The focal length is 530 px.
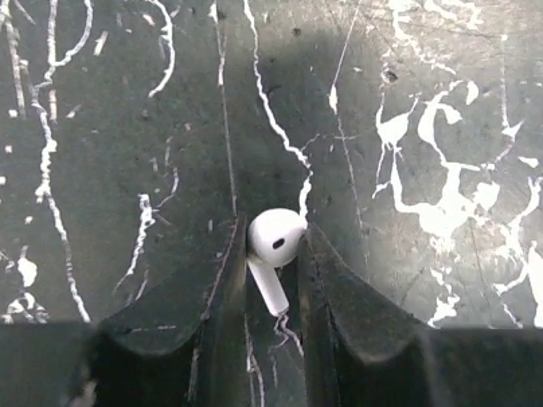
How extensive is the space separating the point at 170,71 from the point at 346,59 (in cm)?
5.2

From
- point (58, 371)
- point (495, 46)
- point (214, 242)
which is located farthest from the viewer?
point (214, 242)

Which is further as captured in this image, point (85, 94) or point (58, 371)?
point (85, 94)

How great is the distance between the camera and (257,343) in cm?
17.3

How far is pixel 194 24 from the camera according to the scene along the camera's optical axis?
15.0 centimetres

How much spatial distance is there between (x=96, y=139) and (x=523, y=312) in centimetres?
14.1

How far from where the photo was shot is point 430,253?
6.32 inches

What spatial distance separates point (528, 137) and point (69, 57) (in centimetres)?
13.7

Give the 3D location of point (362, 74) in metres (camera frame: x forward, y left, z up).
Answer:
(0.149, -0.026, 0.037)

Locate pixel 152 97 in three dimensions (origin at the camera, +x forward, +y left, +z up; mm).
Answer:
(156, 35, 32)

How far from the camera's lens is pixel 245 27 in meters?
0.149

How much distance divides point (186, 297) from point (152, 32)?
3.62 inches

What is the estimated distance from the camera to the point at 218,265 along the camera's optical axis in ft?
0.348

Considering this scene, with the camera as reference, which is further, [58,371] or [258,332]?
[258,332]

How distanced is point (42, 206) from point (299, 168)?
8.2 centimetres

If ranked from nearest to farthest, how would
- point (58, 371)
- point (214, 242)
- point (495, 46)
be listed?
point (58, 371) < point (495, 46) < point (214, 242)

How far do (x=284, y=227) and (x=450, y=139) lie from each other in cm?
5.5

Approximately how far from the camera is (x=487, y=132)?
15.0cm

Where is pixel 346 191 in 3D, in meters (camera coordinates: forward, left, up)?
(0.158, -0.022, 0.004)

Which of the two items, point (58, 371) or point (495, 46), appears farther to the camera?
point (495, 46)

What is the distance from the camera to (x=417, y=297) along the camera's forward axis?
16.4cm

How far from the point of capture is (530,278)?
16.0 centimetres

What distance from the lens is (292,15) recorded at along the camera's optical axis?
0.147m
